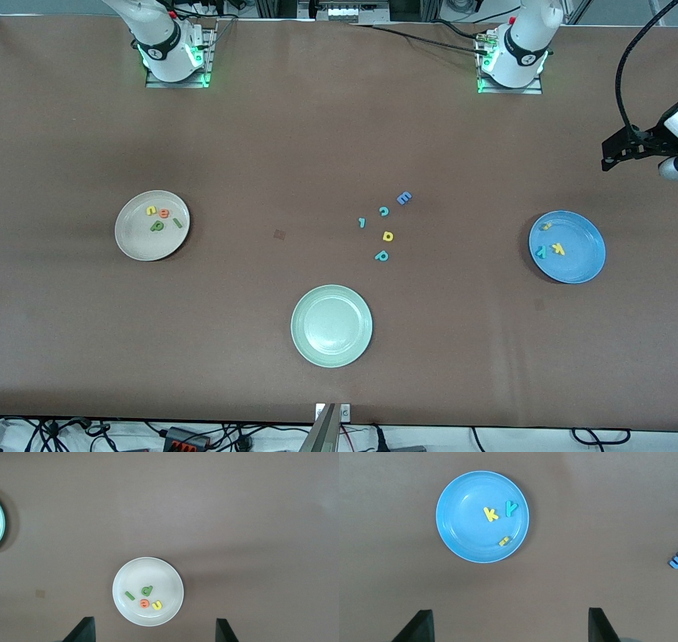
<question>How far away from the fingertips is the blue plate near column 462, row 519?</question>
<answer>43.2cm</answer>
